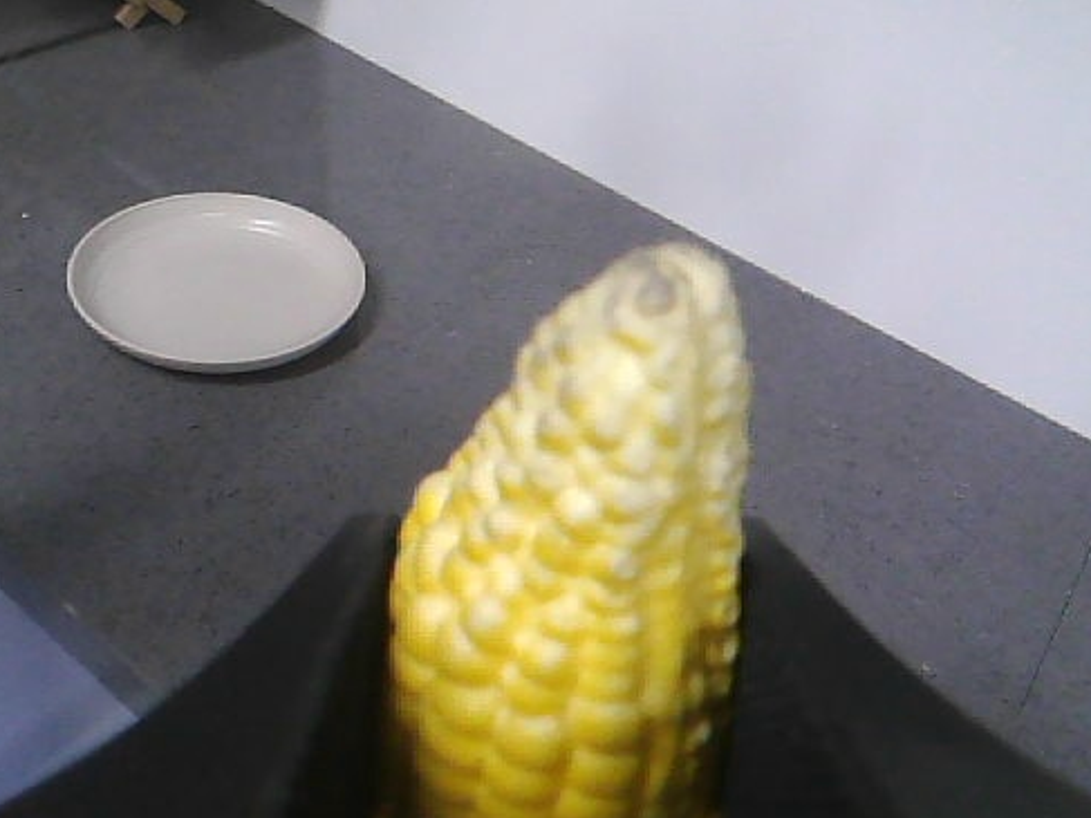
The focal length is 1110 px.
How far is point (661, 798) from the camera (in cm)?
9.9
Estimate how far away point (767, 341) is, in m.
0.89
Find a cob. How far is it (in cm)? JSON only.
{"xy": [567, 579], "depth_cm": 9.5}
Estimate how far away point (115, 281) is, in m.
0.79
